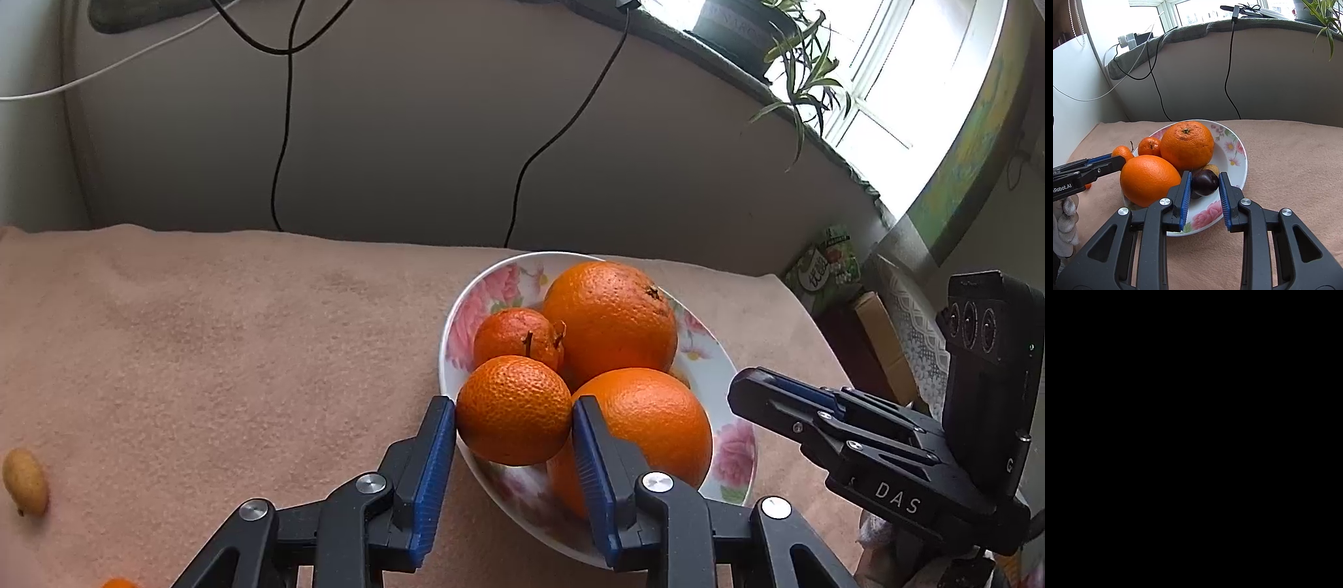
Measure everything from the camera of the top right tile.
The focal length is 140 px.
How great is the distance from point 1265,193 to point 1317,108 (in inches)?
13.31

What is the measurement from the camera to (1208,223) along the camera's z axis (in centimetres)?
11.6

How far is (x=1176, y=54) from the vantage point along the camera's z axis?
12.08 inches

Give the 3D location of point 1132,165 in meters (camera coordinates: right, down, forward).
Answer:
(-0.072, 0.023, 0.138)

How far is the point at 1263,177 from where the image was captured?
16.3 centimetres

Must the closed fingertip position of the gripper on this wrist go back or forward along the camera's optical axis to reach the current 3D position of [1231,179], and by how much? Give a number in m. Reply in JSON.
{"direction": "forward", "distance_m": 0.022}

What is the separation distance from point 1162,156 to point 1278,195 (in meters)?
0.157

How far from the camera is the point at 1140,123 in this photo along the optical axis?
33.8 centimetres

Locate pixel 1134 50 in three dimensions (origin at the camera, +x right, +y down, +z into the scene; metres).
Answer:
(-0.206, -0.298, 0.325)

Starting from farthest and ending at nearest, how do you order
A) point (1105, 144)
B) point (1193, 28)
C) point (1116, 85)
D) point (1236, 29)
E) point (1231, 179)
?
point (1116, 85) > point (1105, 144) > point (1193, 28) > point (1236, 29) > point (1231, 179)

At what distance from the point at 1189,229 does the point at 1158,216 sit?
6.8cm

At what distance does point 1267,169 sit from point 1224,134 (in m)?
0.079

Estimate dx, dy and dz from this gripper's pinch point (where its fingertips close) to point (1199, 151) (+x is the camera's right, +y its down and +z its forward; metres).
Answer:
(-0.005, -0.025, 0.032)

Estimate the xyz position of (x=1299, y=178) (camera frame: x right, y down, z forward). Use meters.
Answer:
(0.135, 0.045, 0.142)

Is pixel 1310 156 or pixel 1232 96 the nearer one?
pixel 1310 156

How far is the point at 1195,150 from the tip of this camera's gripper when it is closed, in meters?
0.042

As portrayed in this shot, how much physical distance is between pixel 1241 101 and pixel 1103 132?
44.3cm

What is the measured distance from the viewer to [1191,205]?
0.511ft

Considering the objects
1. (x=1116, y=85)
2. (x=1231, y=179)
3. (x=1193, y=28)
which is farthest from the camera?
(x=1116, y=85)

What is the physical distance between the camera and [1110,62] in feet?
1.232

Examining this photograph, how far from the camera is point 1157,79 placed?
0.378 m

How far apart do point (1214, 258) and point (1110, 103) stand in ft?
2.086

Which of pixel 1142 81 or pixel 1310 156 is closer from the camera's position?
pixel 1310 156

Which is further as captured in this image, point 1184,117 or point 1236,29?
point 1184,117

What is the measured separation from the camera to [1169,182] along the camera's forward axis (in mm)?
138

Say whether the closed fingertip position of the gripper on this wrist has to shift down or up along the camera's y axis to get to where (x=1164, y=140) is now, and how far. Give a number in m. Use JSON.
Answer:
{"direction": "up", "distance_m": 0.038}

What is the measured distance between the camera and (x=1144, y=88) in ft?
1.385
